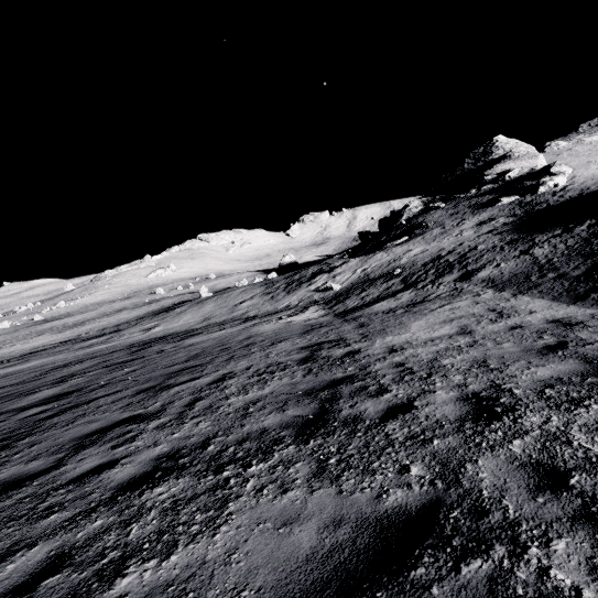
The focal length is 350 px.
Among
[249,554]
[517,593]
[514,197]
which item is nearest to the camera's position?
[517,593]

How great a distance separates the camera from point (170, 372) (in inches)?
419

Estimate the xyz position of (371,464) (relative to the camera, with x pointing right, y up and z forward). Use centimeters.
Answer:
(72, -164, 354)

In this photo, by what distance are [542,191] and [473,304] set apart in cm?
3193

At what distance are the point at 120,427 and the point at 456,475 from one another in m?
5.70

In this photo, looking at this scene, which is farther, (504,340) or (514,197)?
(514,197)

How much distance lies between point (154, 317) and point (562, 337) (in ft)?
120

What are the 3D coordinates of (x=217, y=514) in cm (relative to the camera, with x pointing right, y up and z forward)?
(-74, -195, 319)

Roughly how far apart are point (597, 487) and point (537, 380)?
2655mm

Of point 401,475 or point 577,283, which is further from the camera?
point 577,283

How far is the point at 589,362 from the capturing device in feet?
17.7

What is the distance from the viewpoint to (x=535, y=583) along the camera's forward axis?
1.97 meters

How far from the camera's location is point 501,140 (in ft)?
211

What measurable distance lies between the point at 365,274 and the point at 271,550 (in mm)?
25151

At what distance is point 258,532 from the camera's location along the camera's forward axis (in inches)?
112

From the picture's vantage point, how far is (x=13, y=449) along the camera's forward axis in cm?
637

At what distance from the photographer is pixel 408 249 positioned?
101 ft

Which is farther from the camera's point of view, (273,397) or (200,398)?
(200,398)

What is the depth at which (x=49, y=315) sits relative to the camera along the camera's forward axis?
7657 cm

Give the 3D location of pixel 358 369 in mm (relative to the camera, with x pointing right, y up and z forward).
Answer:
(1207, -1440, 7227)

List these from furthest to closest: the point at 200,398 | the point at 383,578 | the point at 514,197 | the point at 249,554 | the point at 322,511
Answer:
the point at 514,197, the point at 200,398, the point at 322,511, the point at 249,554, the point at 383,578

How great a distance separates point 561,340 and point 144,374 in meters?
11.0

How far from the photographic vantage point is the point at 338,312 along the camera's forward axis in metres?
19.5
